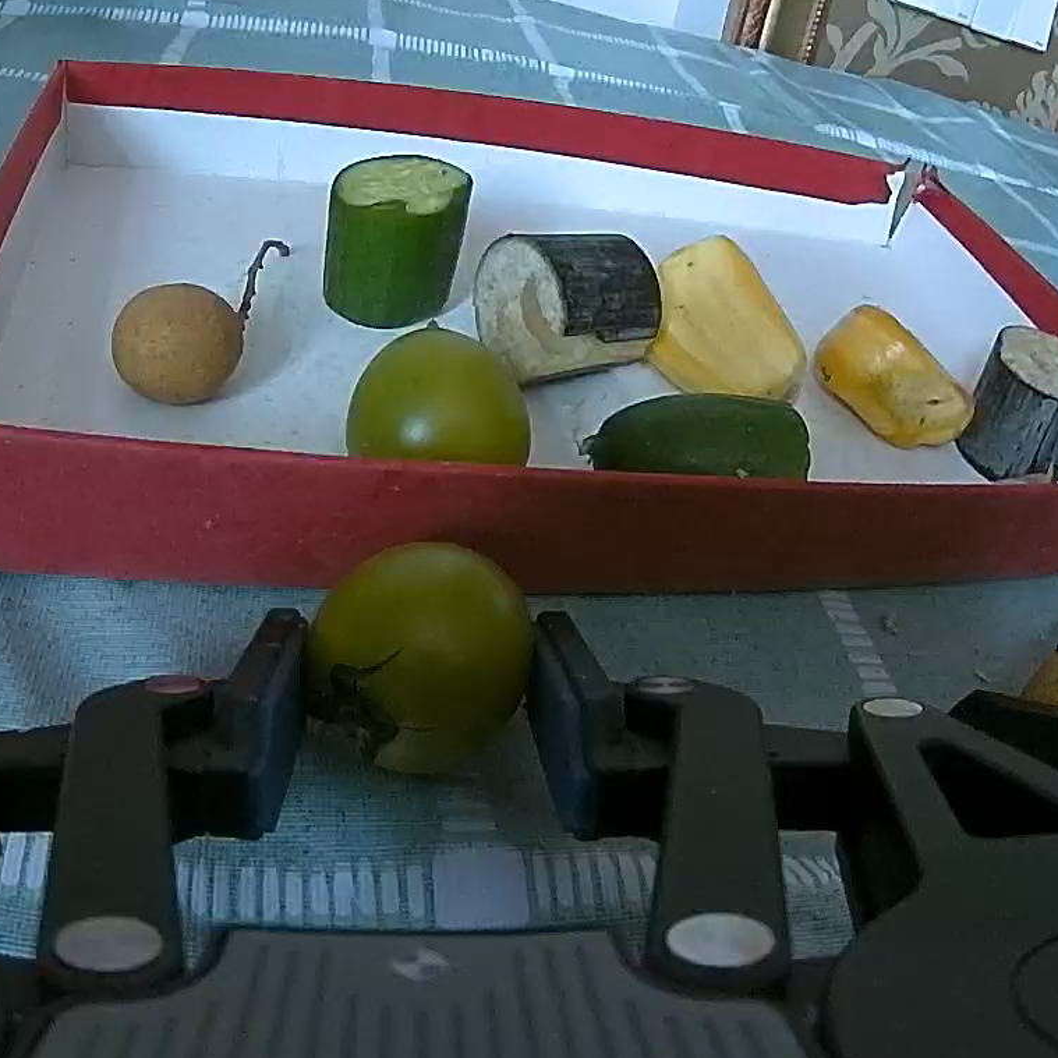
(1) What is the true 3D distance from the green tomato at pixel x=423, y=644 to the red box at pixel x=11, y=501 in inches? Round it.
Solution: 3 inches.
(2) Planning a pinch grasp: is the green tomato at pixel x=423, y=644 narrower than the 2 inches finger gap? True or false?
Solution: True.
(3) The red box at pixel x=11, y=501 or the green tomato at pixel x=423, y=644: which one is farther away from the camera?
Solution: The red box.
